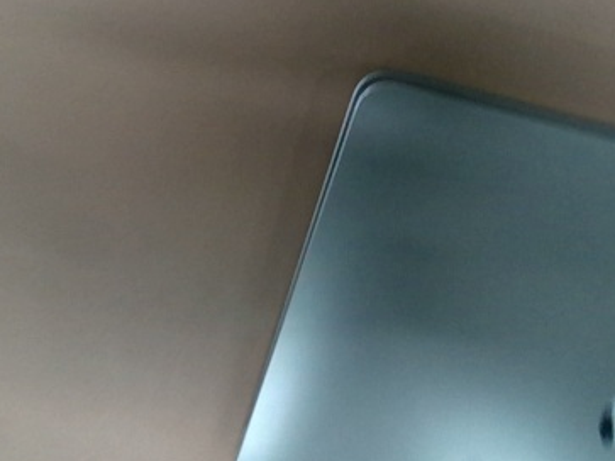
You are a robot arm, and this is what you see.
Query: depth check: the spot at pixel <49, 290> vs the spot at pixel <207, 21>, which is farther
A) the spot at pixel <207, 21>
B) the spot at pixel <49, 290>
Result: B) the spot at pixel <49, 290>
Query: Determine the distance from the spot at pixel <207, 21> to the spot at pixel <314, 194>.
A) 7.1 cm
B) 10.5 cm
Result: A) 7.1 cm
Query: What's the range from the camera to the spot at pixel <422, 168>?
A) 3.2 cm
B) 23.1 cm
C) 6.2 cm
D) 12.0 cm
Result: B) 23.1 cm
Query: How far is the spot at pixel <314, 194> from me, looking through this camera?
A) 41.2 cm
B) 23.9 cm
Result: B) 23.9 cm
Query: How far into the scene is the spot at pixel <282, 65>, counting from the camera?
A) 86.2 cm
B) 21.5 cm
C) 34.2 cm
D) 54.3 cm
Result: B) 21.5 cm
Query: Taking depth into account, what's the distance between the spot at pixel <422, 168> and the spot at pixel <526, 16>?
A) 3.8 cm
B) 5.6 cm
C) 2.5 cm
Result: B) 5.6 cm
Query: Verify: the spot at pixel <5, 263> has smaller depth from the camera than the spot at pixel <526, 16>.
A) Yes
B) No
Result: B) No
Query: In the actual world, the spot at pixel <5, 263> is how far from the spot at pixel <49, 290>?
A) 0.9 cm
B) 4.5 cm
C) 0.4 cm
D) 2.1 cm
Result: D) 2.1 cm
